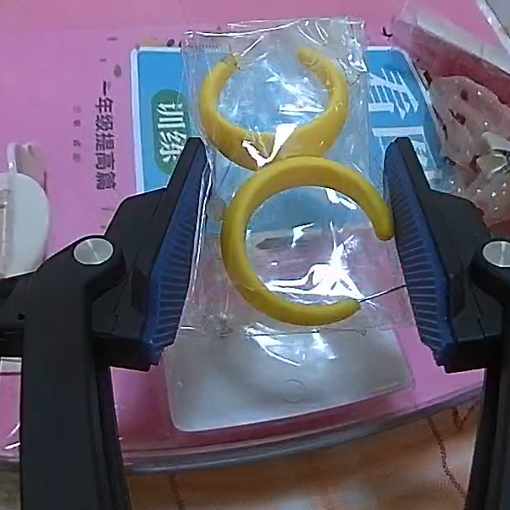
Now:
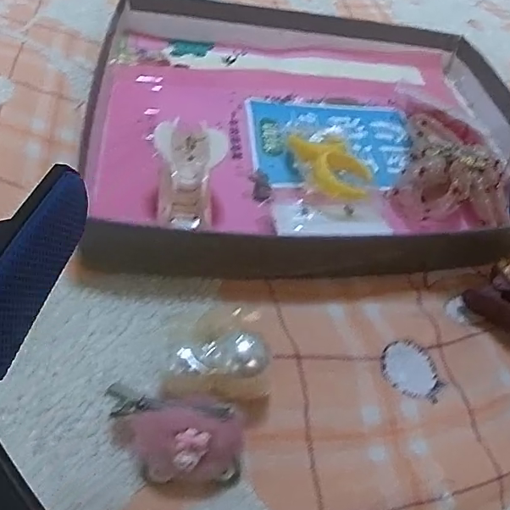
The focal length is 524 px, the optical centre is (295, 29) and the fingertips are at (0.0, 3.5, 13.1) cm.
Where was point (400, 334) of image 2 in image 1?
out of view
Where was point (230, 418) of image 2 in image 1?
out of view
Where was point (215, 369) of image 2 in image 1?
out of view
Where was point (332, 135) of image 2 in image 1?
[286, 110]
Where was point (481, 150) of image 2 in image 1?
out of view
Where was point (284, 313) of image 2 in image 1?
out of view
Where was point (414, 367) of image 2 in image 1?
out of view
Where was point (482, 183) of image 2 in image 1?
out of view
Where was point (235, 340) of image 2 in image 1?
out of view
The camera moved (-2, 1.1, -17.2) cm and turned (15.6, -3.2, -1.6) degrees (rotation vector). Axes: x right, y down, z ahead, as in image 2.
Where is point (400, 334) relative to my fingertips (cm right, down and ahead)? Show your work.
Match in image 1: out of view, so can't triangulate
Estimated depth ≈ 22.0 cm
Right of the camera ≈ 5.1 cm
Down from the camera ≈ 14.9 cm
Offset = (right, down, depth) - fingertips = (5.1, 14.9, 22.0) - (0.0, 3.5, 13.1) = (5.1, 11.4, 8.9) cm
Between the fingers? no
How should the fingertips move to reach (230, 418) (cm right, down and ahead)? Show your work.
Match in image 1: out of view, so can't triangulate
Estimated depth ≈ 14.6 cm
Right of the camera ≈ -2.3 cm
Down from the camera ≈ 13.7 cm
Offset = (right, down, depth) - fingertips = (-2.3, 13.7, 14.6) - (0.0, 3.5, 13.1) = (-2.3, 10.2, 1.5) cm
Between the fingers? no
